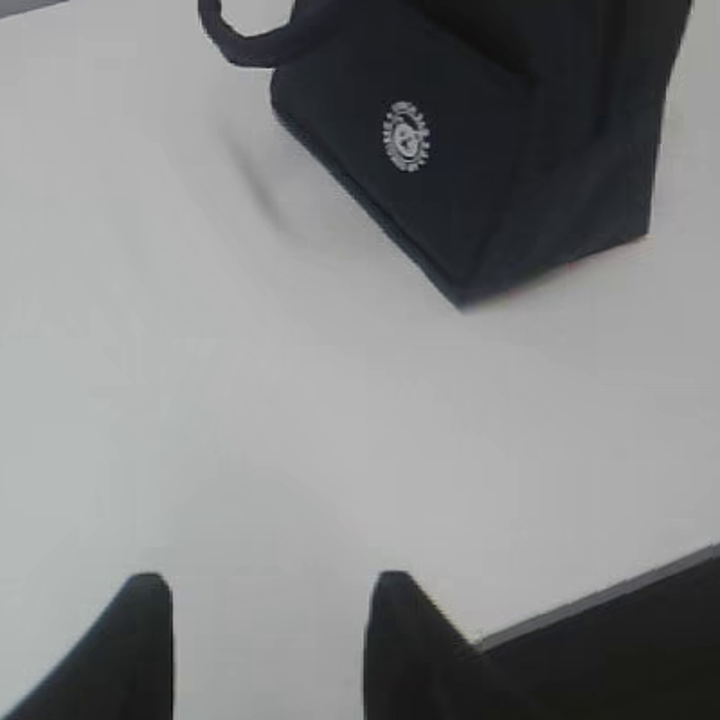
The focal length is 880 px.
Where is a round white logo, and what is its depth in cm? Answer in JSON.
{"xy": [409, 137], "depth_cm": 44.6}
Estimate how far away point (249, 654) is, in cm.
36.0
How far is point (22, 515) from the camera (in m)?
0.408
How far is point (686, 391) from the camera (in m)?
0.424
